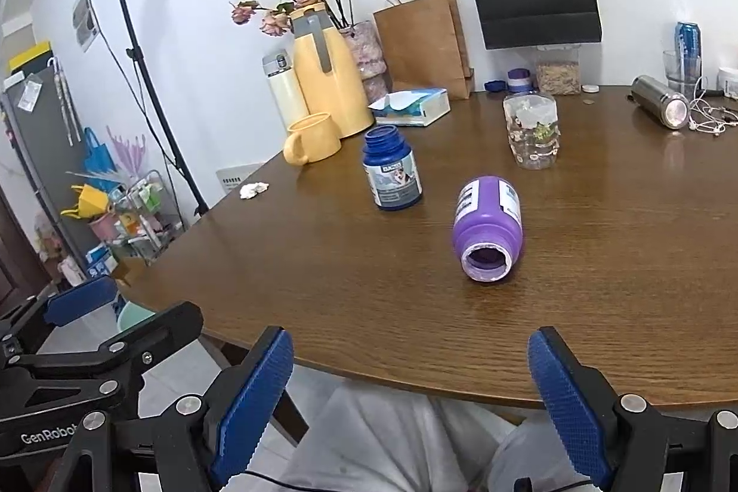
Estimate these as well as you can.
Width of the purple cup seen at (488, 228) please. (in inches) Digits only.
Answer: 2.3
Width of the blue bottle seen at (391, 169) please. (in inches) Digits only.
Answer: 2.3
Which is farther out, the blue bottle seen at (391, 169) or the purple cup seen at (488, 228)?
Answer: blue bottle
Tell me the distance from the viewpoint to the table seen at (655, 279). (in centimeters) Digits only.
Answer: 26.2
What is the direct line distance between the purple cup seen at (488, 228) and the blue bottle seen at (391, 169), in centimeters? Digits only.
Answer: 17.2
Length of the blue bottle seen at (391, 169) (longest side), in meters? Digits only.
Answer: 0.103
